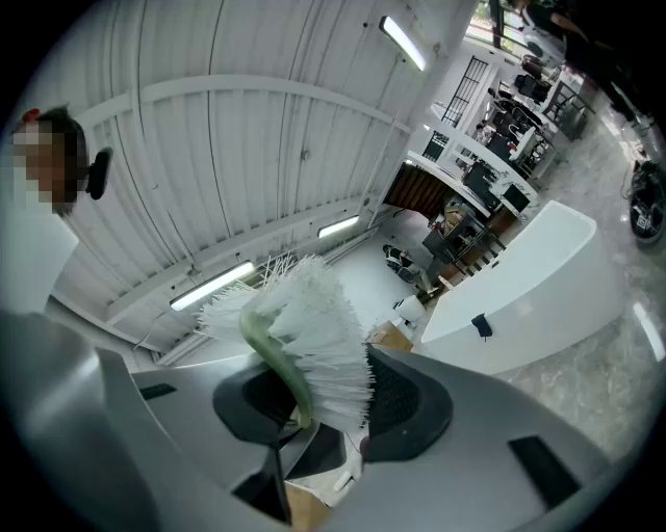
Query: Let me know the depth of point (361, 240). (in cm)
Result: It's 424.9cm away.
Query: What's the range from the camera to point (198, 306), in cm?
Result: I'd estimate 202.5cm.
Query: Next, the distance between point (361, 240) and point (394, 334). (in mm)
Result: I get 2608mm.
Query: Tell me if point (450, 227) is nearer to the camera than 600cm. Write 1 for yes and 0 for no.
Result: 1
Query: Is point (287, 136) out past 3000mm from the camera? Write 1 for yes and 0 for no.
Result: 0
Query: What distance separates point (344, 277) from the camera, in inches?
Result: 147.4in, roughly.
